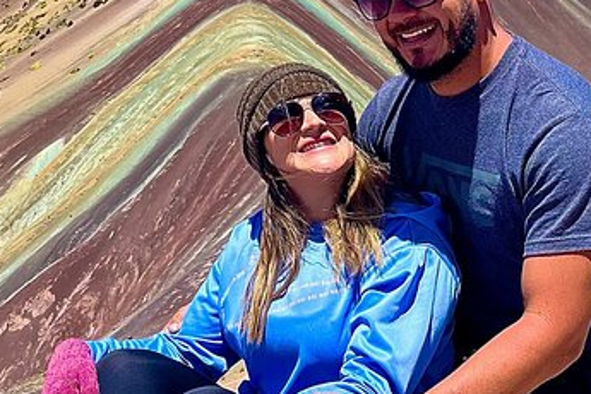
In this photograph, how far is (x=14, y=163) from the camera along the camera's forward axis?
14522 millimetres

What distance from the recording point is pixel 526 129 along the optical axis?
2728mm

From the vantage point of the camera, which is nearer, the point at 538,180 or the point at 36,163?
the point at 538,180

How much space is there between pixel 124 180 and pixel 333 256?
996 cm

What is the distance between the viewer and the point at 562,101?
2701 millimetres

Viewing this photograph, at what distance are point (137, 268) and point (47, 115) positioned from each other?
540 cm

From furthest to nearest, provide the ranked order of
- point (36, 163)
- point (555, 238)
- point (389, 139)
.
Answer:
1. point (36, 163)
2. point (389, 139)
3. point (555, 238)

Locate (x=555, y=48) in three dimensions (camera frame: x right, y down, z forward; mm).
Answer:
(8049, -4604, 34171)

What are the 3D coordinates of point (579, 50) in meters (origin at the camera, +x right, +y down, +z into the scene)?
(8.92, -4.62, 34.76)

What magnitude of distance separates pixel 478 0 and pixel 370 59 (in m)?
15.1

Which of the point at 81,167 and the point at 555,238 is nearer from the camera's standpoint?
the point at 555,238

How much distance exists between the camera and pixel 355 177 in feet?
9.82

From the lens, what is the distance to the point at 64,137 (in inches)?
575

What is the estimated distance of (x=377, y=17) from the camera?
9.60ft

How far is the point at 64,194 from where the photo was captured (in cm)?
1319

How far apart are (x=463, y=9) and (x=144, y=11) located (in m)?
16.3

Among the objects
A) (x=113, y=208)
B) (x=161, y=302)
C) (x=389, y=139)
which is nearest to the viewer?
(x=389, y=139)

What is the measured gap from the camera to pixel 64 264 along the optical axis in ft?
37.1

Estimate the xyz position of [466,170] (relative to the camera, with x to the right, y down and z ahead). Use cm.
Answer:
(45, -7, 291)

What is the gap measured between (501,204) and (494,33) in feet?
1.54

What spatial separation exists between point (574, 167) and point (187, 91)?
11710 mm

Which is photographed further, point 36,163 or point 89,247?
point 36,163

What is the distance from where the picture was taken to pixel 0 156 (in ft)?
48.9
